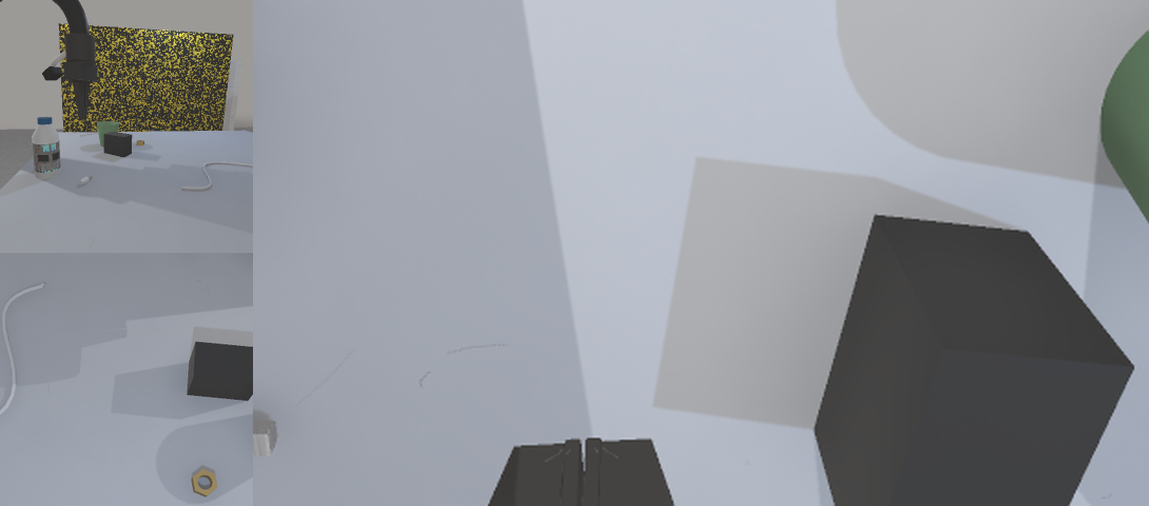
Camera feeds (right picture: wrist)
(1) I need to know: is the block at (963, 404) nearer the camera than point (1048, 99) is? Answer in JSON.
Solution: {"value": true}
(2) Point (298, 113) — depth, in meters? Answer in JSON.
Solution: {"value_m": 0.229}
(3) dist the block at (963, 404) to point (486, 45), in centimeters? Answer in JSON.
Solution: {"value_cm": 13.6}
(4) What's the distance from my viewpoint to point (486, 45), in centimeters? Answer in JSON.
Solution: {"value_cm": 22.5}
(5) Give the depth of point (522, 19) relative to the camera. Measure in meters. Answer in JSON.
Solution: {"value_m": 0.223}
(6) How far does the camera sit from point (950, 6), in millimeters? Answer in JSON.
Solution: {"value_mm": 230}
